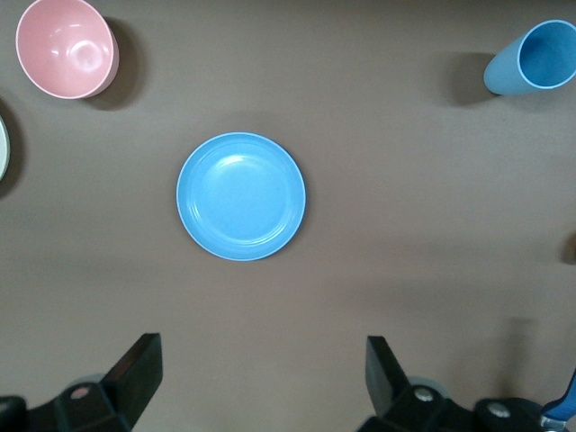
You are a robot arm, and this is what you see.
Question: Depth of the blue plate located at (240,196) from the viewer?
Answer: 55.5 centimeters.

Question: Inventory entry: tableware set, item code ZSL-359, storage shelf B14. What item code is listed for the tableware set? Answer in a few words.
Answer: ZSL-359

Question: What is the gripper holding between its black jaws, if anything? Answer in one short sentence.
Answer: The gripper is holding nothing between its open jaws.

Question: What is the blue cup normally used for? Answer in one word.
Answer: Drinking

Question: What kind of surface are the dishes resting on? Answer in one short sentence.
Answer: They are on a plain, smooth greyish-beige surface.

